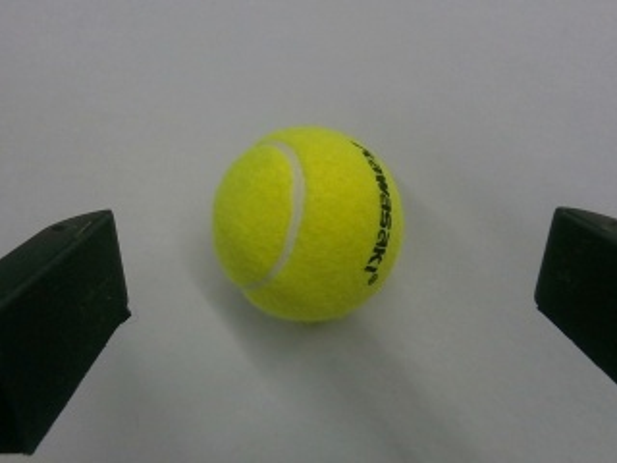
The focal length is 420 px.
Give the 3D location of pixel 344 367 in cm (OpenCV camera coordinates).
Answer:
(1.3, 5.2, 15.9)

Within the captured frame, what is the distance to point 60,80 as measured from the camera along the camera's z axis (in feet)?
0.737

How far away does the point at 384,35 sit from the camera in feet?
0.803

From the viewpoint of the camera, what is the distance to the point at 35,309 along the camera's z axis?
2.45 inches

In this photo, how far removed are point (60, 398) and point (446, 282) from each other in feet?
0.478

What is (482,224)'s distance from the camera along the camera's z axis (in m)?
0.188

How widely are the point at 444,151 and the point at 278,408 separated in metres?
0.140

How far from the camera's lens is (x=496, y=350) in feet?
0.534

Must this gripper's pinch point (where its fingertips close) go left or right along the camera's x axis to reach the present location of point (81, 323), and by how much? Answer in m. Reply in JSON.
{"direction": "left", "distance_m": 0.047}

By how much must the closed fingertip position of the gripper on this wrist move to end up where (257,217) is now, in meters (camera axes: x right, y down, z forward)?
(-0.022, -0.011, 0.010)

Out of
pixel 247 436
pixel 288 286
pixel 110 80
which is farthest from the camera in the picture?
pixel 110 80

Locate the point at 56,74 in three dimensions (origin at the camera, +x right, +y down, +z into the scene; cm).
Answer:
(-13.9, -8.7, 22.7)

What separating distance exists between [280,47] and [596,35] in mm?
185

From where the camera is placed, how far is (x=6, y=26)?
243 millimetres

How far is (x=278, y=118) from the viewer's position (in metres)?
0.215

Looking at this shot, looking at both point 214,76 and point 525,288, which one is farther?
point 214,76

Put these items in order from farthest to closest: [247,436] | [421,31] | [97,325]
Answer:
1. [421,31]
2. [247,436]
3. [97,325]

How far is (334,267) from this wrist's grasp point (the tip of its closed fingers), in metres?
0.011

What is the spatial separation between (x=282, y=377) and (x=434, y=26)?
0.217m

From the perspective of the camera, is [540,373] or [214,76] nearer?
[540,373]

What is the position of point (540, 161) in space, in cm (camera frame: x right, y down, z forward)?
(11.2, -3.4, 20.4)

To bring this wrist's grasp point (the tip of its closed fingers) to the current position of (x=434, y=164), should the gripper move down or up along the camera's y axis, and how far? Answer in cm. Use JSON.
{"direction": "up", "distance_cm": 3.8}

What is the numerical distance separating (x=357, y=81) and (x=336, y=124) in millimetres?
32

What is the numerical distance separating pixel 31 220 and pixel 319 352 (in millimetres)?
140

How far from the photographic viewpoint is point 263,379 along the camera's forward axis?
157mm

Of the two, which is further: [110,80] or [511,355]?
[110,80]

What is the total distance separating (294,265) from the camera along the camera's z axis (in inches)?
4.82
